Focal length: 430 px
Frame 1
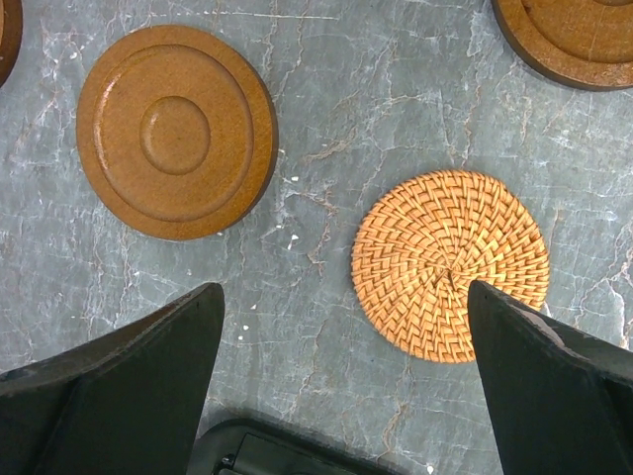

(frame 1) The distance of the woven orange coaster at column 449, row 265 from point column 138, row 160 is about 6.8 inches.
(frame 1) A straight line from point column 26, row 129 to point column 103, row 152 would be 2.5 inches long.
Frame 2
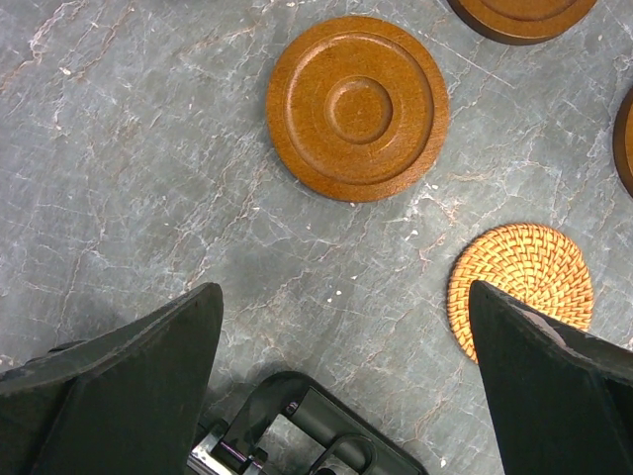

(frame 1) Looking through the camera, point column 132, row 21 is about 9.3 inches away.
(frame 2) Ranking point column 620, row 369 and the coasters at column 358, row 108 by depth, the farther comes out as the coasters at column 358, row 108.
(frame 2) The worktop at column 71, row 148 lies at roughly 10.4 inches from the camera.
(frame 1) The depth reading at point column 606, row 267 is 7.9 inches.
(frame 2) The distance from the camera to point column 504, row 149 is 10.5 inches.
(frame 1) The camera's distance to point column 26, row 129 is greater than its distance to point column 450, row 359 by 1.6 inches.
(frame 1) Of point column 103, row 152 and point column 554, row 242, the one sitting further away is point column 103, row 152.
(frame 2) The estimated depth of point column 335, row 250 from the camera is 10.5 inches.
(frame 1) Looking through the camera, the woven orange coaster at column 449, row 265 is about 8.3 inches away.
